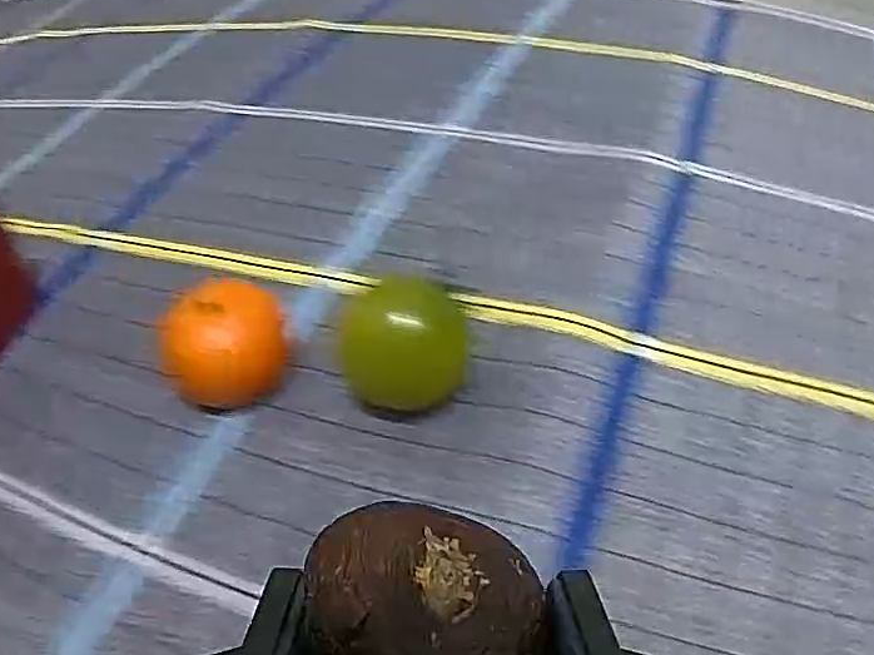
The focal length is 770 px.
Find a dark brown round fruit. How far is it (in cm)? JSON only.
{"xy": [425, 626], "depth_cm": 10.1}
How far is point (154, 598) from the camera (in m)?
0.18
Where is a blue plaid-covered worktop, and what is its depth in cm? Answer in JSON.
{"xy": [808, 545], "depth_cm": 17.1}
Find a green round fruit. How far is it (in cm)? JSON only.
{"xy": [405, 345], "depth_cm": 19.2}
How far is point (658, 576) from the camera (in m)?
0.17
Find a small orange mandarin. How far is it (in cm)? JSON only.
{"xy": [224, 345], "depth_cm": 20.3}
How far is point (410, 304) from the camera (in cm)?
19.4
